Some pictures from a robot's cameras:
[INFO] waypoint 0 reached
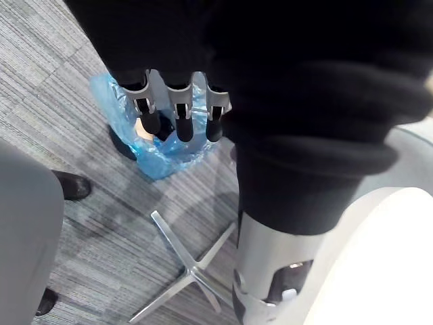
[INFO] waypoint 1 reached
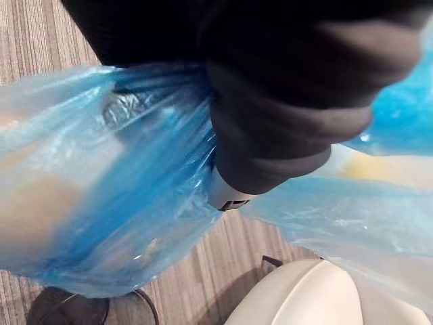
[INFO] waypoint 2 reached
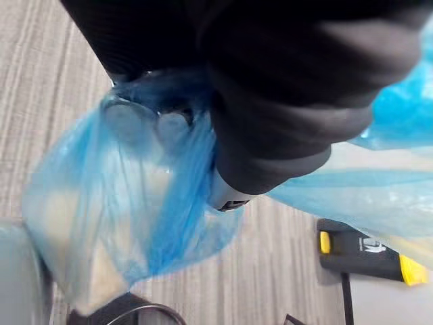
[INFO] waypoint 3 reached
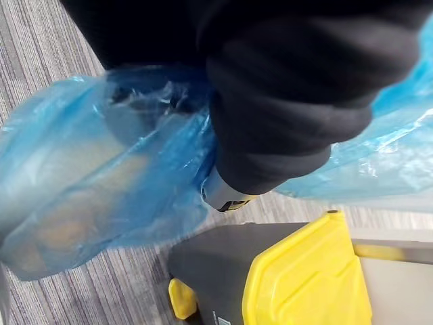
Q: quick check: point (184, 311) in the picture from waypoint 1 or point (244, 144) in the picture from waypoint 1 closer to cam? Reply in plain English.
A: Comparing point (184, 311) in the picture from waypoint 1 with point (244, 144) in the picture from waypoint 1, the nearer to the camera is point (244, 144) in the picture from waypoint 1.
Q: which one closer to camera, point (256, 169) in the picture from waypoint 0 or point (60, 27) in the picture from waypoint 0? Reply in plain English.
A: Measured from the camera, the closer of point (256, 169) in the picture from waypoint 0 and point (60, 27) in the picture from waypoint 0 is point (256, 169) in the picture from waypoint 0.
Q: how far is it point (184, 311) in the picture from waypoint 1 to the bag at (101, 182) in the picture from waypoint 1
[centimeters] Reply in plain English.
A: As the crow flies, point (184, 311) in the picture from waypoint 1 to the bag at (101, 182) in the picture from waypoint 1 is 80.6 centimetres.
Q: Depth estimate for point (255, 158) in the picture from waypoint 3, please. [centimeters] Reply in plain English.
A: The range from the camera to point (255, 158) in the picture from waypoint 3 is 7.6 centimetres.
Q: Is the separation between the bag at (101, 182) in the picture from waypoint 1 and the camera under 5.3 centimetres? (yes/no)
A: No.
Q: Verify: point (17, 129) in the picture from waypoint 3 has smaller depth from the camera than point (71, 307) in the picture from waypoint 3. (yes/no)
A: Yes.
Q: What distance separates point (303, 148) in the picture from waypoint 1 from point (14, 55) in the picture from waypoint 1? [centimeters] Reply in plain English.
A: Measured point to point, point (303, 148) in the picture from waypoint 1 and point (14, 55) in the picture from waypoint 1 are 78.0 centimetres apart.
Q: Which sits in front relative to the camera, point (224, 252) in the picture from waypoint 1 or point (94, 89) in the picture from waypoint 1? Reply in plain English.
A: Between point (224, 252) in the picture from waypoint 1 and point (94, 89) in the picture from waypoint 1, the lens is nearest to point (94, 89) in the picture from waypoint 1.
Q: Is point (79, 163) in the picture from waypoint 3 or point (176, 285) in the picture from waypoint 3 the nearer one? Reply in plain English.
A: From the camera's viewpoint, the closer of point (79, 163) in the picture from waypoint 3 and point (176, 285) in the picture from waypoint 3 is point (79, 163) in the picture from waypoint 3.
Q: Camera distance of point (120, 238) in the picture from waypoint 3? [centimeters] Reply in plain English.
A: Measured from the camera, point (120, 238) in the picture from waypoint 3 is 12.9 centimetres away.
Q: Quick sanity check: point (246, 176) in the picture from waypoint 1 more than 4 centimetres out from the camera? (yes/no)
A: Yes.
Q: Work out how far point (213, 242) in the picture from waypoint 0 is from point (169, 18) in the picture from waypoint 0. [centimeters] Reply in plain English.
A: The actual distance between point (213, 242) in the picture from waypoint 0 and point (169, 18) in the picture from waypoint 0 is close to 75.6 centimetres.
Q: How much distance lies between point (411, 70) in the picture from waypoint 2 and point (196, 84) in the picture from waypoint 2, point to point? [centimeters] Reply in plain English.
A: Point (411, 70) in the picture from waypoint 2 and point (196, 84) in the picture from waypoint 2 sit about 6.6 centimetres from each other.
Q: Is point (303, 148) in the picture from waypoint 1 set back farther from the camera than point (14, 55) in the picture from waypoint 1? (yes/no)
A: No.
